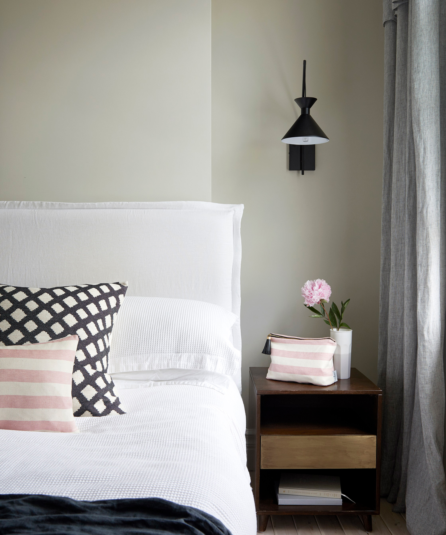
Comparing the striped pouch bag and the white ceramic vase, the one that measures more along its longest axis is the striped pouch bag.
Between the white pillow and the black lamp stem at x=302, y=97, the one lying at greater depth is the black lamp stem.
The depth of the striped pouch bag is 226 cm.
The estimated distance from the white pillow at x=172, y=336 to the striped pouch bag at x=301, y=359 is 54 cm.
The longest measurement of the brass drawer front is around 41 cm.
In this image, the depth of the white ceramic vase is roughly 232 cm.
From where the picture was taken, the white book on shelf at x=305, y=499 is about 222 cm away.
